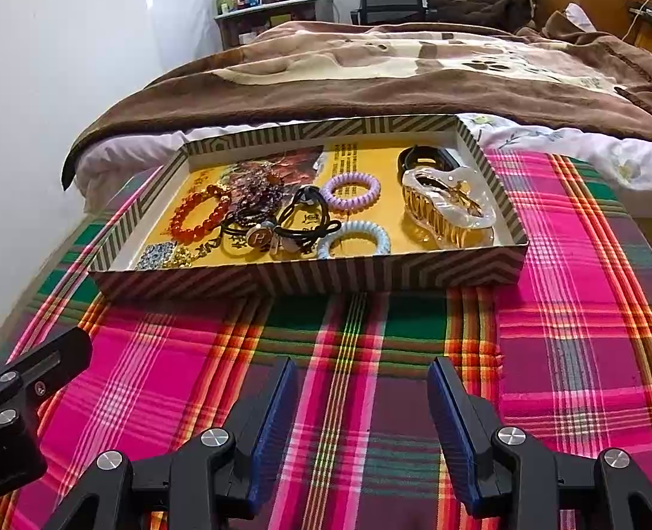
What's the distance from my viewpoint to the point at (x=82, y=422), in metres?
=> 0.19 metres
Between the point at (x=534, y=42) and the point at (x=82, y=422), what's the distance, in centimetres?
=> 204 centimetres
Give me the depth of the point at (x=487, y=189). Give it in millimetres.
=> 282 millimetres
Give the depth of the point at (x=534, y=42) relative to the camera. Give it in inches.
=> 53 inches
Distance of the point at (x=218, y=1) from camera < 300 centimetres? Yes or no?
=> yes
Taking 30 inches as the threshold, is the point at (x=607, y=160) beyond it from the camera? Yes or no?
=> no
